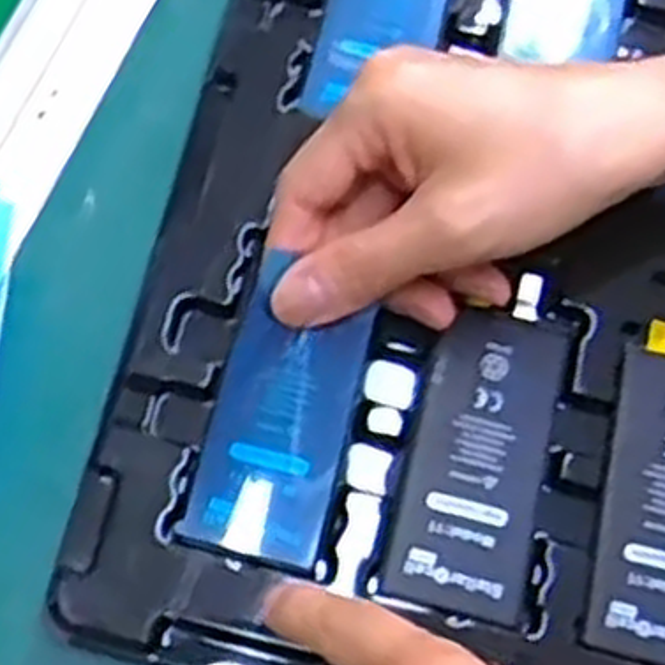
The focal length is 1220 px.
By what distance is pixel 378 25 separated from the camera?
42.8 cm

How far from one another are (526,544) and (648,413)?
0.193 ft

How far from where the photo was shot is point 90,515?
36.7 cm

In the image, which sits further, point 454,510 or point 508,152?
point 454,510

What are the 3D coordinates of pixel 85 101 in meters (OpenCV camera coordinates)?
(-0.088, -0.083, 0.429)

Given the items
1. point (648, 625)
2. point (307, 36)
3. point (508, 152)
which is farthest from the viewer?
point (307, 36)

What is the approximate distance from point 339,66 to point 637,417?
15.5cm

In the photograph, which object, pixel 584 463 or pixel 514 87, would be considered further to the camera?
pixel 584 463

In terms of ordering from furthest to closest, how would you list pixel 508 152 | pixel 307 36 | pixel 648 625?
pixel 307 36
pixel 648 625
pixel 508 152

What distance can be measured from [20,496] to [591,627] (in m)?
0.182

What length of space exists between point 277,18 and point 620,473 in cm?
19.5

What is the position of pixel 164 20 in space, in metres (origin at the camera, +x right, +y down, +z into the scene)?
(-0.062, -0.116, 0.446)

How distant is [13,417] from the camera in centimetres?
39.6

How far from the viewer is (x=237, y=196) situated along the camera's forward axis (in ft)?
1.309

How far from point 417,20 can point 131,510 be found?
0.196 meters

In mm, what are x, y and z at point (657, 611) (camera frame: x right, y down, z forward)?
(97, 83, 372)

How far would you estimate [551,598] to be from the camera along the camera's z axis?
0.371 meters

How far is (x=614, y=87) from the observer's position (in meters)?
0.341

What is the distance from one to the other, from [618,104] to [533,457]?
113 millimetres

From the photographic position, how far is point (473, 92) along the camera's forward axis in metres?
0.344

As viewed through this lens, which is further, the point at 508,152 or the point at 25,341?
the point at 25,341

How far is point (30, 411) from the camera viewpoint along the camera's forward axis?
399 millimetres

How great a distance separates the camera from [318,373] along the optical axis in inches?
14.95
